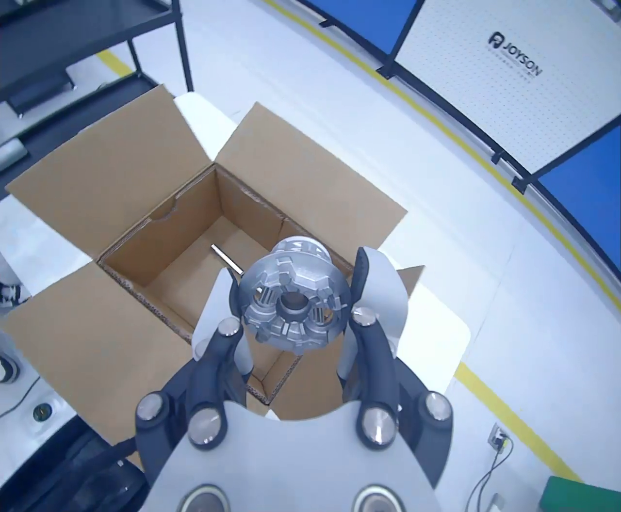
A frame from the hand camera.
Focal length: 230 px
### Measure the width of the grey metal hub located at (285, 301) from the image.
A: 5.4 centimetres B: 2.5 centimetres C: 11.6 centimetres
A: 5.4 centimetres

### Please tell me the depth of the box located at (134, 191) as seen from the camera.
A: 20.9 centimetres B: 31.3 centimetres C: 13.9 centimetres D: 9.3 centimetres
B: 31.3 centimetres

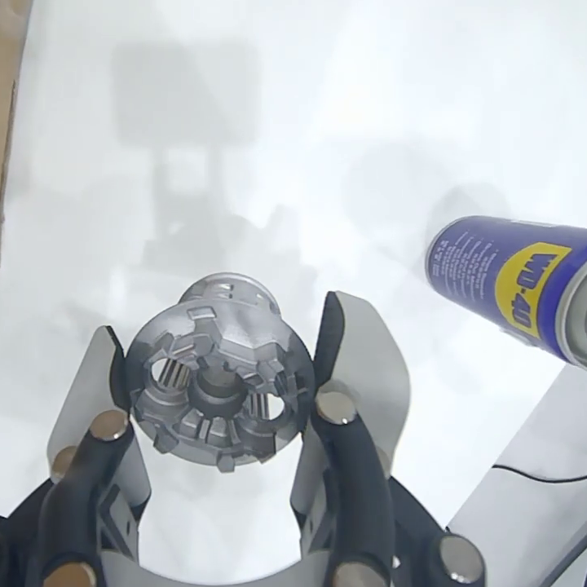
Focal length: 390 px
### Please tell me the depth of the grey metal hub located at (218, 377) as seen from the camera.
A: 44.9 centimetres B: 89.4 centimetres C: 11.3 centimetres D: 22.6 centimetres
C: 11.3 centimetres

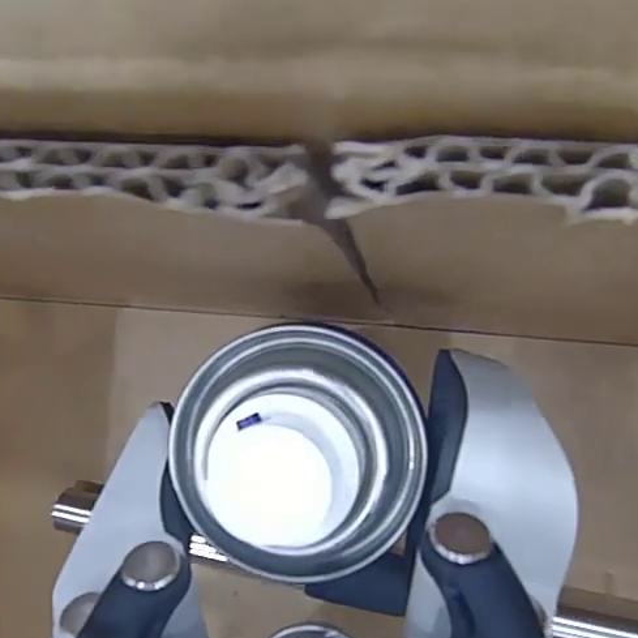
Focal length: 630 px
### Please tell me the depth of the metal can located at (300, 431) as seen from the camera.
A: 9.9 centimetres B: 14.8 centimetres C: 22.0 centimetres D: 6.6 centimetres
A: 9.9 centimetres

